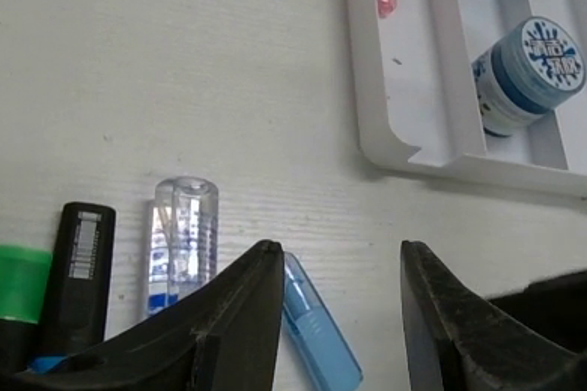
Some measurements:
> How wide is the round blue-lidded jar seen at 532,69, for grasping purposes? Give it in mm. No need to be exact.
83 mm
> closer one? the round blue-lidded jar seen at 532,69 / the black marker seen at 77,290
the black marker
